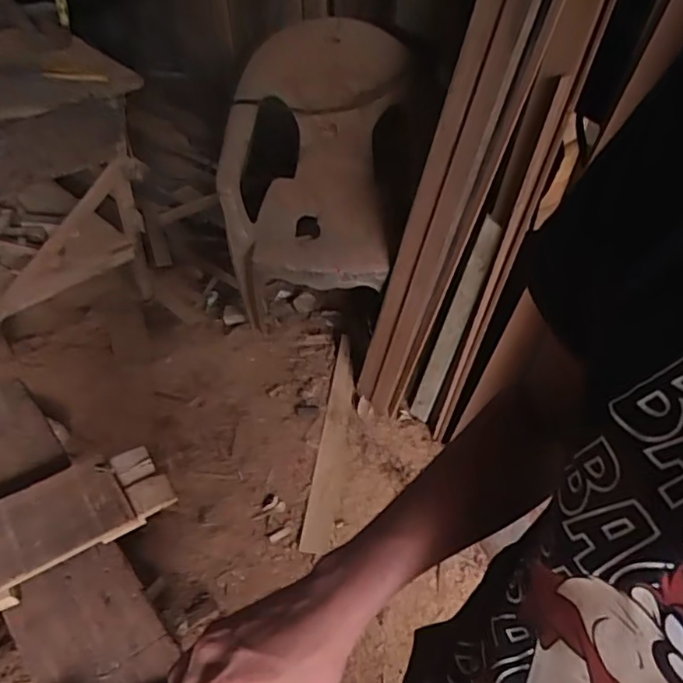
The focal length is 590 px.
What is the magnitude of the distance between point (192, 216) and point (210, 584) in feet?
3.96

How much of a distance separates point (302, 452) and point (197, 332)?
50.4 cm

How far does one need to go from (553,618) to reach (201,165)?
6.585 ft

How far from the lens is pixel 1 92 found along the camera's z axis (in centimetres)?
122.3

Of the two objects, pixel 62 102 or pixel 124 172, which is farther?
pixel 124 172

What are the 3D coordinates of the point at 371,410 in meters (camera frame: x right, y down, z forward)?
(0.090, 0.208, 1.701)

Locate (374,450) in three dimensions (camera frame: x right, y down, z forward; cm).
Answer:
(9.5, 31.1, 163.2)

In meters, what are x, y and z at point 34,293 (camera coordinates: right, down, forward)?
(-0.779, -0.111, 1.560)

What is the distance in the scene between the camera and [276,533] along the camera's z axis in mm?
1457

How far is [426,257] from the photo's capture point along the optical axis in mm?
1604

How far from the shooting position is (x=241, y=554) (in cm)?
141.9

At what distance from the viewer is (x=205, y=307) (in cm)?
188.5

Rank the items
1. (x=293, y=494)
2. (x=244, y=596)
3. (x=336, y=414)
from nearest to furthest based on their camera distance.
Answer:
(x=244, y=596) → (x=293, y=494) → (x=336, y=414)

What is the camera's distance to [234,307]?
6.224ft

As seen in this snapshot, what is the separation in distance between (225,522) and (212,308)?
0.71 m

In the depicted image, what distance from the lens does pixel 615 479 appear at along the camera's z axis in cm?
23.4

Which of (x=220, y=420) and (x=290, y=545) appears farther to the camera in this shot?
(x=220, y=420)

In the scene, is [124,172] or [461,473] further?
[124,172]

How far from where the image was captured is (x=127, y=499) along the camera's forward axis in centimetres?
71.9

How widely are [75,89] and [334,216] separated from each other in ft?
2.16

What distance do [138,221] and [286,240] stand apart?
0.40 metres

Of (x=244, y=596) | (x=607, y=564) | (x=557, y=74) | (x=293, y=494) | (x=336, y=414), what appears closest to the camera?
(x=607, y=564)

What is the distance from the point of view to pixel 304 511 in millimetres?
1499
